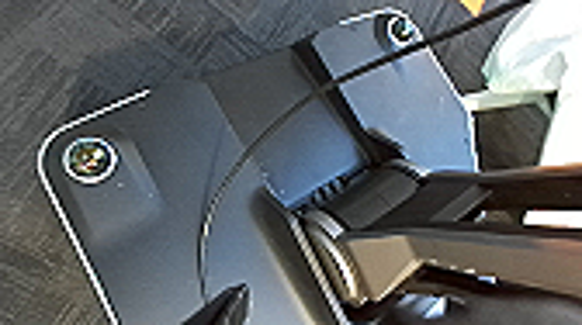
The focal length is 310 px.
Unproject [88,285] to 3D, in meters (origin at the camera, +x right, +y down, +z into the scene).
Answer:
(-0.388, 0.223, 0.602)

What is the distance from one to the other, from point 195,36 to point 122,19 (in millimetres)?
155

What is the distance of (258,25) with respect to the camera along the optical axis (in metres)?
0.80

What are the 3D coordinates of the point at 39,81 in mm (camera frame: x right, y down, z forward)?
(-487, -178, 607)

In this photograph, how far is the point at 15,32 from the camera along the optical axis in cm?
60.0

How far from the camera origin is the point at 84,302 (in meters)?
0.60

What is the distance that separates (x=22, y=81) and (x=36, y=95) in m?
0.03

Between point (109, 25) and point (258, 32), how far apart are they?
1.111ft

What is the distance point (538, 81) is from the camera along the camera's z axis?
26.55 inches

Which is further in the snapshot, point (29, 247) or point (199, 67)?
point (199, 67)

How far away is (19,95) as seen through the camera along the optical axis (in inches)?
23.33

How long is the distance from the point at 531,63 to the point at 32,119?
3.427 feet

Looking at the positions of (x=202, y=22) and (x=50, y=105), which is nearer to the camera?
(x=50, y=105)

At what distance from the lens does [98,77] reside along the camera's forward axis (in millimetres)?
647

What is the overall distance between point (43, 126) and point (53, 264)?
0.27 meters

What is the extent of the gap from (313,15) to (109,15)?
510 mm

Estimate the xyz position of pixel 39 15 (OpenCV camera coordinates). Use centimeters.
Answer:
(-49.5, -31.3, 61.8)

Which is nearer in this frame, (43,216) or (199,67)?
(43,216)

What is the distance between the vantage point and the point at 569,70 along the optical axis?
633 mm

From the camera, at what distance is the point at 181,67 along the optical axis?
715mm

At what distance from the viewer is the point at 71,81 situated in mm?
628
